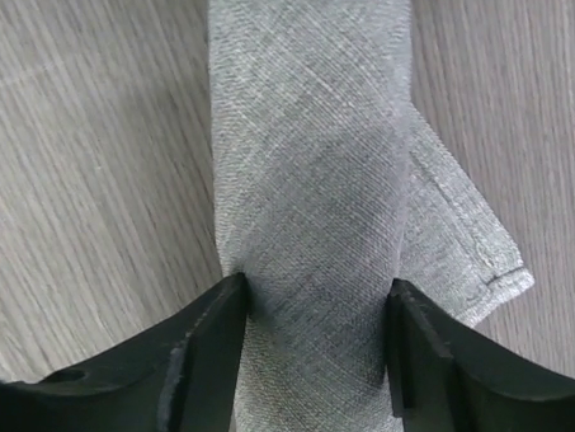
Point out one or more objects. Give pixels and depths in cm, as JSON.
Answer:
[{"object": "napkin", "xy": [309, 182], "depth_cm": 12.2}]

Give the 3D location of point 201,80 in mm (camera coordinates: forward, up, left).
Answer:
(138, 36, 23)

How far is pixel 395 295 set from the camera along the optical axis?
0.130m

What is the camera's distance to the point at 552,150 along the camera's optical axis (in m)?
0.159

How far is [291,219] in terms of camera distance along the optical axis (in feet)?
0.407

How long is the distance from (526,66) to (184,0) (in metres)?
0.102

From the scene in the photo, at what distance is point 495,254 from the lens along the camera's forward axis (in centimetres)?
16.6

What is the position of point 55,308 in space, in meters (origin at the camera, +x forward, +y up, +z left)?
(0.148, -0.027, 0.067)

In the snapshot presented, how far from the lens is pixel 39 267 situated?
145 mm

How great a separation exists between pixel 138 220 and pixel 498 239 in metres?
0.116

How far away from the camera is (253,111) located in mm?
121

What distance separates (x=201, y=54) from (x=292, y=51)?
0.031 metres

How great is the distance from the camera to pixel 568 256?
171 millimetres

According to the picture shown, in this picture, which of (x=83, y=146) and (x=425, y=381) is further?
(x=83, y=146)

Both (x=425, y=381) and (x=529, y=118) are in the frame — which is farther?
(x=529, y=118)

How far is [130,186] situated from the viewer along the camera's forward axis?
0.467ft

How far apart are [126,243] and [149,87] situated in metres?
0.044

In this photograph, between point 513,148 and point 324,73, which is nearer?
point 324,73
